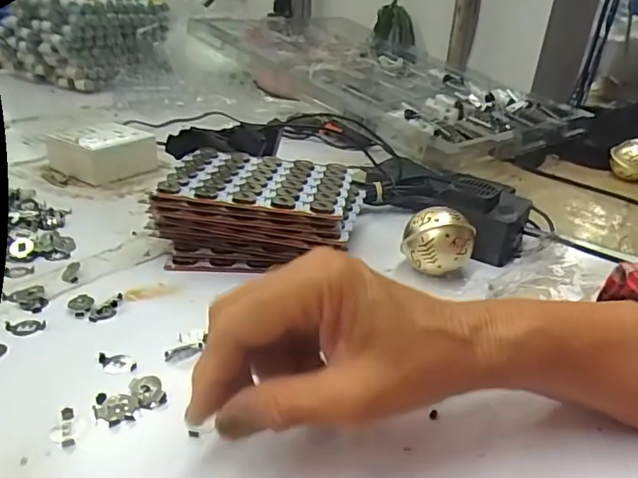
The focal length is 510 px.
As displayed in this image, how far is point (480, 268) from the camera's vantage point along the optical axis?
1.437 ft

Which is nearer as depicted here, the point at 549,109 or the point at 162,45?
the point at 549,109

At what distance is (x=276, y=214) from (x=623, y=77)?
1234 mm

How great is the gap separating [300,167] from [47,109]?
1.833 ft

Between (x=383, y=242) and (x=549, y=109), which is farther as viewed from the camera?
(x=549, y=109)

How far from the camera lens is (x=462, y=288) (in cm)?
40.6

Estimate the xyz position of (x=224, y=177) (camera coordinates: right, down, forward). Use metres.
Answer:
(-0.079, -0.052, 0.422)

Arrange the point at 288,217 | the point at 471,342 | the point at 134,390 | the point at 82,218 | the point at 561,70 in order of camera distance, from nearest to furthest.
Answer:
the point at 471,342
the point at 134,390
the point at 288,217
the point at 82,218
the point at 561,70

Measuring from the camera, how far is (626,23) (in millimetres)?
1149

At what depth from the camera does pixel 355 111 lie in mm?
660

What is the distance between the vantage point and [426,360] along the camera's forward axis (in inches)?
8.33

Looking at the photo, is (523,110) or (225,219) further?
(523,110)

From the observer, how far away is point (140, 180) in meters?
0.563

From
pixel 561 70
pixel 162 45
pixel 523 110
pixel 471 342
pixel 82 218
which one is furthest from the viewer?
pixel 561 70

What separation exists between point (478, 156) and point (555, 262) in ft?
0.580

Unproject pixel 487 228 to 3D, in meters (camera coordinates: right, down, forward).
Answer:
(0.145, -0.009, 0.437)

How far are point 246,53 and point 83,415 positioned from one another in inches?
26.27

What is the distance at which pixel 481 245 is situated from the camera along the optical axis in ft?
1.457

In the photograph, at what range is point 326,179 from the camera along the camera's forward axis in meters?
0.421

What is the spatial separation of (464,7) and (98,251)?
748 millimetres

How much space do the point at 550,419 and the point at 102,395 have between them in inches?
9.75

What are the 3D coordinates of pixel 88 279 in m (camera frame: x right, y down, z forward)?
(-0.172, 0.030, 0.379)

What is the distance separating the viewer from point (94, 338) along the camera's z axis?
0.321 meters
